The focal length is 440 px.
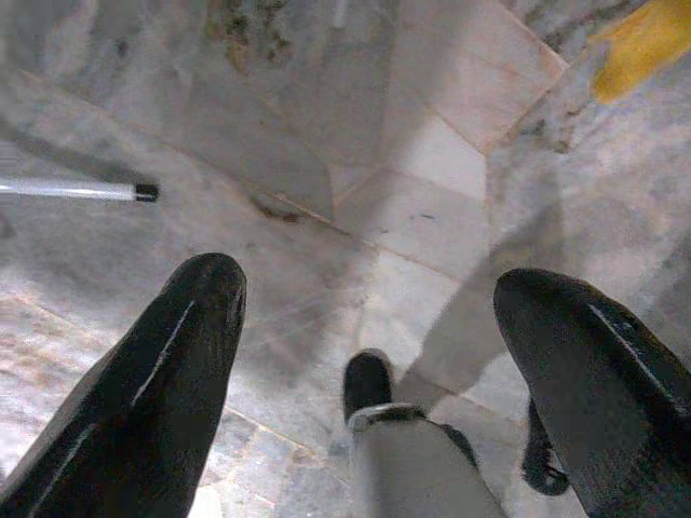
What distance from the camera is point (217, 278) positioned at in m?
0.085

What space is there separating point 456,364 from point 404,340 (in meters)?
0.083

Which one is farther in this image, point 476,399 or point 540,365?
point 476,399

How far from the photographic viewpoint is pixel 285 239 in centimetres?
65.1

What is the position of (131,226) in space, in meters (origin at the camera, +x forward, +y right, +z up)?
(0.642, -0.323, 0.045)

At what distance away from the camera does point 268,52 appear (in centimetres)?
67.9

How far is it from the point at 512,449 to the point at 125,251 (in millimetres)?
632

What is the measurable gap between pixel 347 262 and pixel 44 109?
20.20 inches

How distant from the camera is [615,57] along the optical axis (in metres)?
0.669

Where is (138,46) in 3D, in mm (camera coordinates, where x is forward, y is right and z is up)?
(672, -327, 325)

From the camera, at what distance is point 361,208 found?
0.658 m

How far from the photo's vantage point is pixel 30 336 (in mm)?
625

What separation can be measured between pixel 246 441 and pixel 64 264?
0.370 m

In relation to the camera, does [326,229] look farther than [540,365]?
Yes

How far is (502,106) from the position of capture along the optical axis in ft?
2.206

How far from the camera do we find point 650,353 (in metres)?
0.064

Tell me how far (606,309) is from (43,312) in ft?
2.429

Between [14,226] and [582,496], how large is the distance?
0.780 metres

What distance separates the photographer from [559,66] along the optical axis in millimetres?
680

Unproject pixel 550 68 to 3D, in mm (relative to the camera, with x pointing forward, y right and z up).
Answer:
(679, 312, 294)
